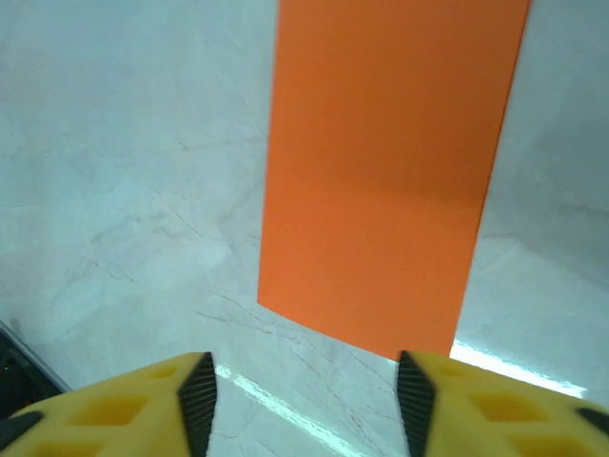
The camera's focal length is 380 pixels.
The gripper tips — how far from the paper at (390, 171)? Tell me briefly. approx 85 millimetres
